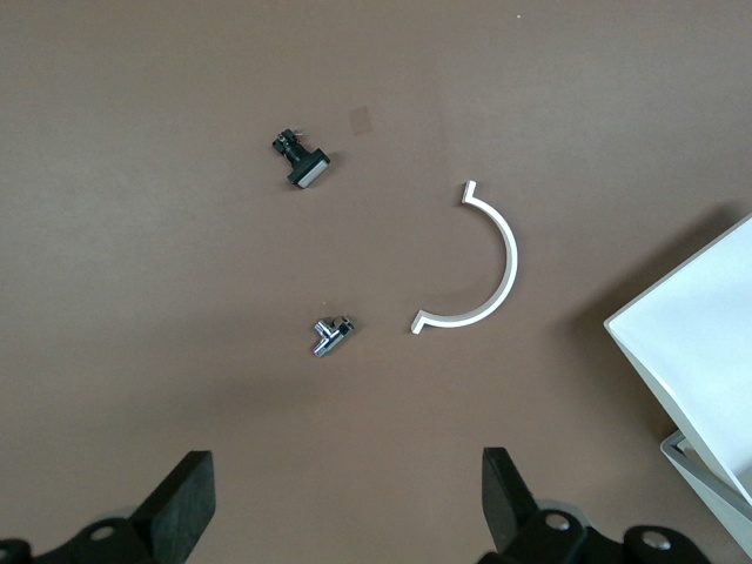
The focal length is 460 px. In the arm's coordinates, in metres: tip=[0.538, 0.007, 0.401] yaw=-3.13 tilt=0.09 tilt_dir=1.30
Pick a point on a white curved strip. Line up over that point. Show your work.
White curved strip: at (424, 317)
Where the gripper would land: (379, 281)
Gap right in the image ~ 0.054 m
Gap up in the image ~ -0.044 m
Image right, in the arm's axes = (cos(yaw), sin(yaw)) = (cos(-3.13), sin(-3.13)) = (-1.000, -0.012)
Image up, in the arm's axes = (-sin(yaw), cos(yaw)) = (0.012, -1.000)
Move = gap right * image right + gap up * image up = 0.054 * (-1.000, -0.012) + (-0.044) * (0.012, -1.000) = (-0.055, 0.043) m
Target = tip + move = (0.538, 0.007) + (-0.055, 0.043) = (0.483, 0.050) m
Distance to move = sqrt((-0.055)**2 + 0.043**2) = 0.070 m
Lined up to begin with (within 0.02 m)? 0.070 >= 0.02, so no
